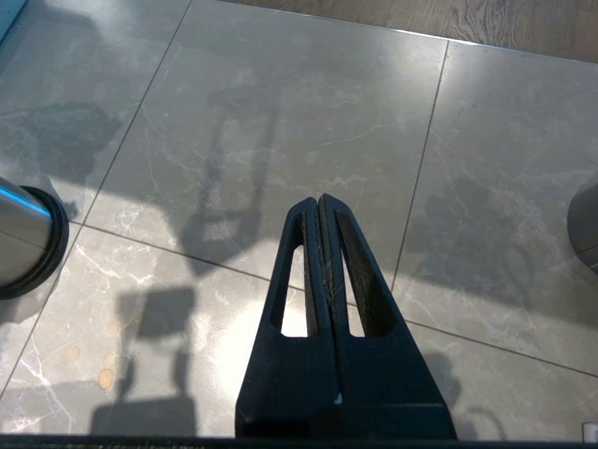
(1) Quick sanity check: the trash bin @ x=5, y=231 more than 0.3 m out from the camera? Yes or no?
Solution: yes
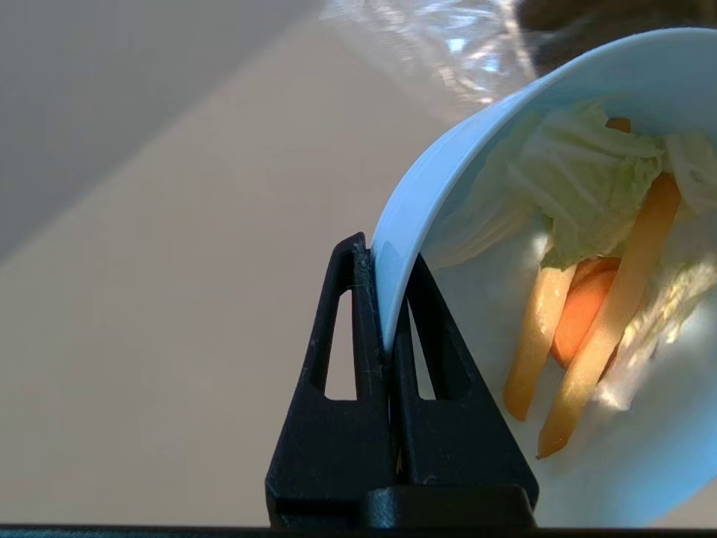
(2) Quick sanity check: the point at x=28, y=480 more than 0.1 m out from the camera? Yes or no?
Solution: yes
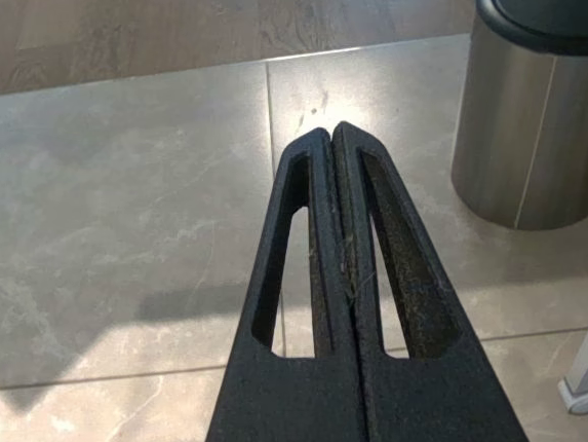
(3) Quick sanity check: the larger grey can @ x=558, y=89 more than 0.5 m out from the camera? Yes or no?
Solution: yes
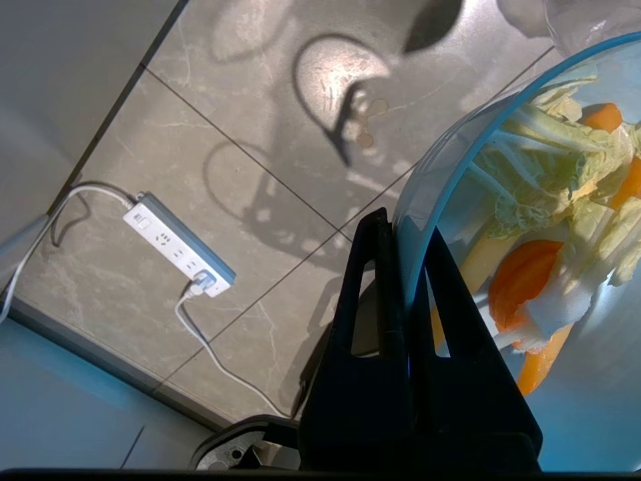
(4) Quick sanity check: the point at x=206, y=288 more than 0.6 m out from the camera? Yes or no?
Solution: yes
